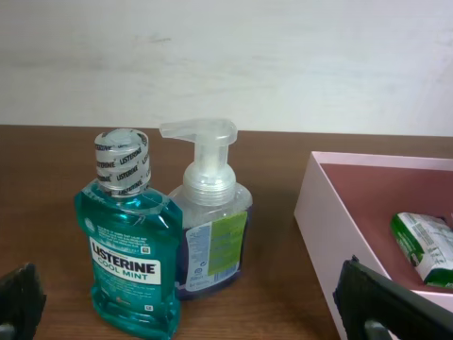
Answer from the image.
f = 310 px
Operator: Reading across the image the way English is read, which one comes later, the pump soap bottle near (x=213, y=199) or the green-and-white Dettol soap pack?
Robot: The green-and-white Dettol soap pack
Operator: Suppose the camera faces due south. Is the teal mouthwash bottle near (x=129, y=217) on the east or west side of the green-and-white Dettol soap pack?
Robot: East
Operator: With fake shallow focus locked on the nearest part of the scene, which of the teal mouthwash bottle near (x=129, y=217) or the green-and-white Dettol soap pack would look softer?
Robot: The green-and-white Dettol soap pack
Operator: Starting at the camera, which would the arm touch after the shorter straight move, the teal mouthwash bottle near (x=129, y=217) or the green-and-white Dettol soap pack?
Robot: The teal mouthwash bottle
